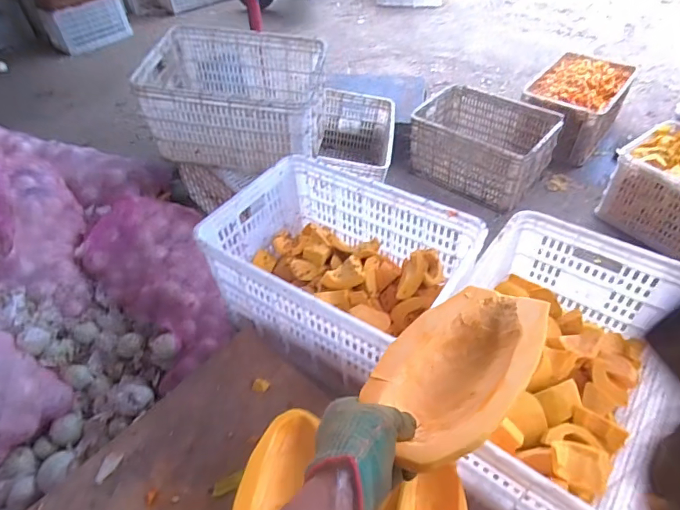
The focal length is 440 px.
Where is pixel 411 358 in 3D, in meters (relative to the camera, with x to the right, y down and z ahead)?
(0.071, 0.103, 0.433)

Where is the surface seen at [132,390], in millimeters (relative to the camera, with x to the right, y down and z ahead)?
(-536, 349, 1129)

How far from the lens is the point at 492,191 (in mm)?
1690

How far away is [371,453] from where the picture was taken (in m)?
0.330

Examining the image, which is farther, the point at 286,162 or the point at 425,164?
the point at 425,164

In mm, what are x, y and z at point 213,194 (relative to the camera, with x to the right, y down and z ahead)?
(-445, -214, 1535)

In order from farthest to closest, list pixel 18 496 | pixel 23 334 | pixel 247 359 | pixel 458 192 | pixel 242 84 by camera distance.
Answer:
pixel 458 192 → pixel 242 84 → pixel 23 334 → pixel 18 496 → pixel 247 359

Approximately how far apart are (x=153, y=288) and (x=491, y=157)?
4.080ft

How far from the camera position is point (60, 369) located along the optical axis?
118.0cm

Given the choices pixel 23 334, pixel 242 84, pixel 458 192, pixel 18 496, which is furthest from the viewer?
pixel 458 192

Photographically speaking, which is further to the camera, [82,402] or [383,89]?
[383,89]

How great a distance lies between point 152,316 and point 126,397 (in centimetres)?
23.6

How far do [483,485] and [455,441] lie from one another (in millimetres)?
404

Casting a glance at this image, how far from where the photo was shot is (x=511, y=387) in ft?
1.277

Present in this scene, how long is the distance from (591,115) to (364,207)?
1289 millimetres

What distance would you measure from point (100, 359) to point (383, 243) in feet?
2.800

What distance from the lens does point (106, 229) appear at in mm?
1371

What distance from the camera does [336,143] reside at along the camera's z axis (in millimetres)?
2021

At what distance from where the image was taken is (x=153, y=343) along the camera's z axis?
3.901 ft

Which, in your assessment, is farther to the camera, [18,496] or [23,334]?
[23,334]

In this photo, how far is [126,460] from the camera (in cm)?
78.9

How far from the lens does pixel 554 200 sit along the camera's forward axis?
1740 millimetres

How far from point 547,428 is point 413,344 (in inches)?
19.56
